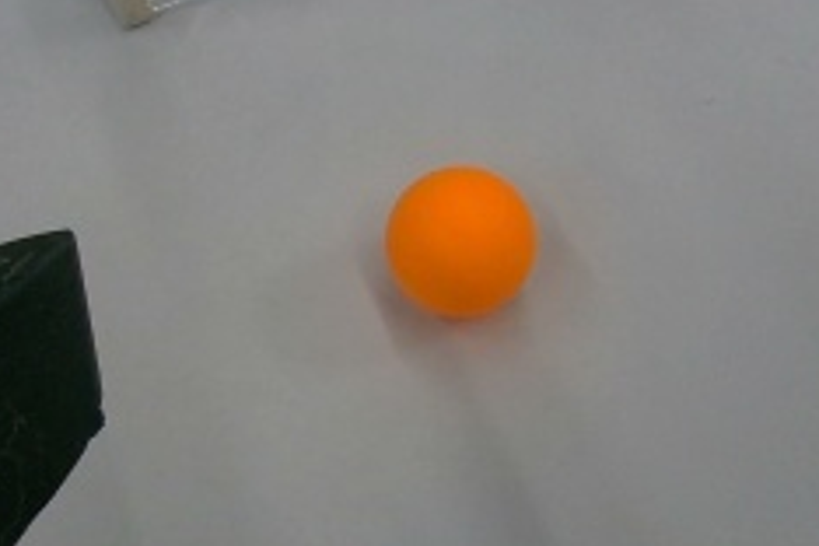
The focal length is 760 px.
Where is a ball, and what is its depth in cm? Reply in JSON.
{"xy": [463, 239], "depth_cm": 19.0}
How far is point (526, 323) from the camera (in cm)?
21.1
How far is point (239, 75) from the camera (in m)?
0.266
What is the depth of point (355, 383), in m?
0.205
